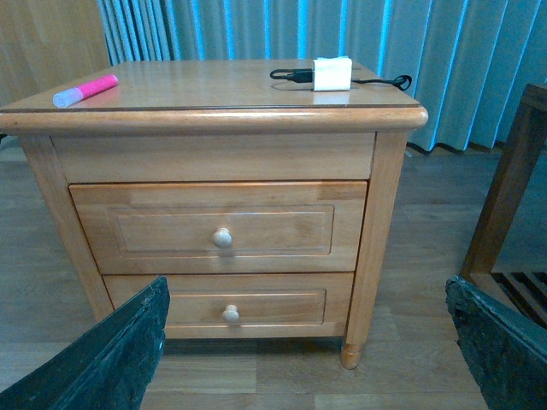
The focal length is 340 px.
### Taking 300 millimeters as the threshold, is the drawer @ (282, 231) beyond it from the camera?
yes

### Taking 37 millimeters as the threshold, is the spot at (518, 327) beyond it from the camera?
yes

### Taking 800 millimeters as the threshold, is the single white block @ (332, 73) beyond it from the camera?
no

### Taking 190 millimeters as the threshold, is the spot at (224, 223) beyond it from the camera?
yes

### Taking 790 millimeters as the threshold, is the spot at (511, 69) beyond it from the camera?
yes

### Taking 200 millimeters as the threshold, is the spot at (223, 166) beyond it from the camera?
yes

